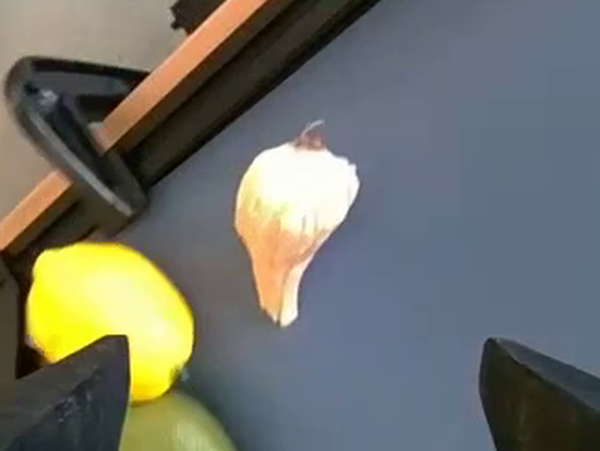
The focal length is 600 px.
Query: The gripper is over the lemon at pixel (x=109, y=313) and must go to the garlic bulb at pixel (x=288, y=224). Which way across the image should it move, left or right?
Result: Right.
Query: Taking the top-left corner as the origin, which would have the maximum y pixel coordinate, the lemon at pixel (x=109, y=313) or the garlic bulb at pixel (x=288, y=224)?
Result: The lemon.
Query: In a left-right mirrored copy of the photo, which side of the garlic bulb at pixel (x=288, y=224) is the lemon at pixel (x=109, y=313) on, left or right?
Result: Right.
